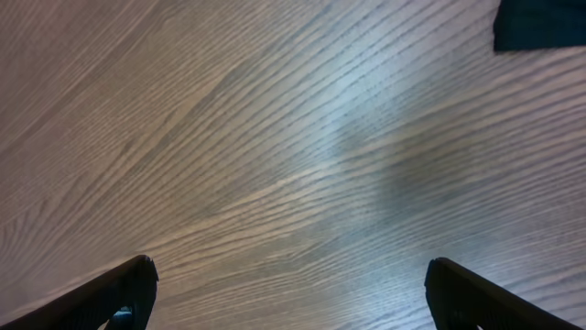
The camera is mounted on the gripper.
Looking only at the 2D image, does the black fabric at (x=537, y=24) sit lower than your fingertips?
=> No.
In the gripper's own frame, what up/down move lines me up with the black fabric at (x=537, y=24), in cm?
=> The gripper should go 7.4 cm up.
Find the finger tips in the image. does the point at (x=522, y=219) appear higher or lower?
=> The point at (x=522, y=219) is higher in the image.
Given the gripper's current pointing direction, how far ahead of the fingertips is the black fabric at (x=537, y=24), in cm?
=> Around 16.4 cm forward.
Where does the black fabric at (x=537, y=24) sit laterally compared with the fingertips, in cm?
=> Maybe 17.7 cm to the right.
